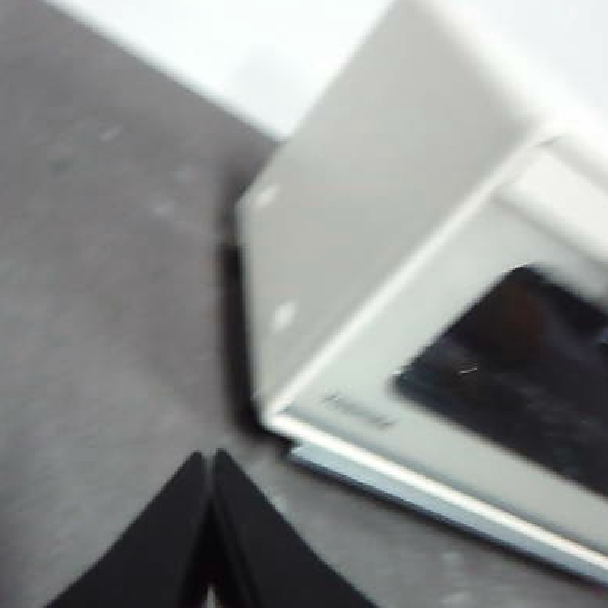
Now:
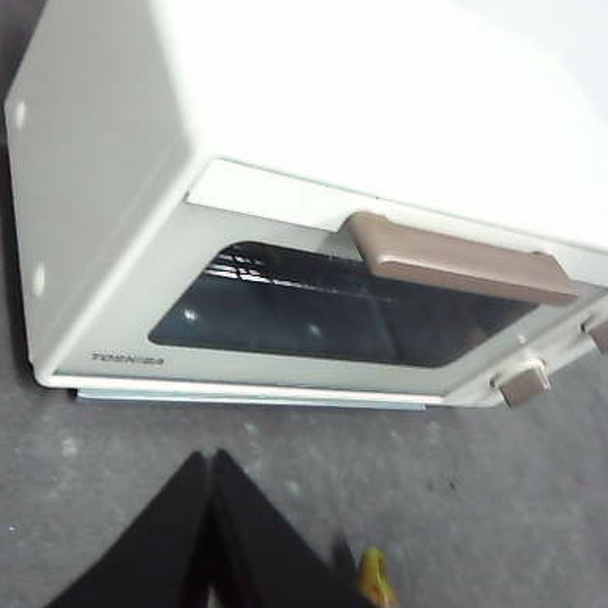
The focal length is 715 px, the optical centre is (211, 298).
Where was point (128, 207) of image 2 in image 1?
[423, 215]
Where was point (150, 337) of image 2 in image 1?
[397, 381]
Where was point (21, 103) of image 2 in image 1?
[268, 188]
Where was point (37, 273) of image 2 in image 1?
[278, 313]
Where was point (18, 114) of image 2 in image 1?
[261, 200]
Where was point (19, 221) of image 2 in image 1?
[253, 283]
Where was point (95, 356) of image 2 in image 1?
[328, 398]
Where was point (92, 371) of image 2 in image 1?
[319, 420]
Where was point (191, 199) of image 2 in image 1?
[504, 197]
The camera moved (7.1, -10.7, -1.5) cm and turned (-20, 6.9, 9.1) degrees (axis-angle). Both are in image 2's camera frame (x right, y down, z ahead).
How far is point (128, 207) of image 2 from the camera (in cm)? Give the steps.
Match in image 1: (423, 215)
Lens distortion: small
Without the rotation = (423, 215) rotated by (20, -6.9, -9.1) degrees = (313, -83)
Parallax in y = -83 − 207 = -290 px
Pixels from centre = -83 − 298 = -381 px
Depth = (focal length × move down − pixels from centre × move ahead) ÷ parallax = (715 × (-10.7) − (-381) × (-1.5)) ÷ (-290) = (-7650.5 − 571.5) ÷ (-290) = -8222 ÷ (-290) = 28.4 cm
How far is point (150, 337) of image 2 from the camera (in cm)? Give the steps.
Match in image 1: (397, 381)
Lens distortion: small
Without the rotation = (397, 381) rotated by (20, -6.9, -9.1) degrees = (301, 106)
Parallax in y = 106 − 337 = -231 px
Pixels from centre = 106 − 298 = -192 px
Depth = (focal length × move down − pixels from centre × move ahead) ÷ parallax = (715 × (-10.7) − (-192) × (-1.5)) ÷ (-231) = (-7650.5 − 288) ÷ (-231) = -7938.5 ÷ (-231) = 34.4 cm
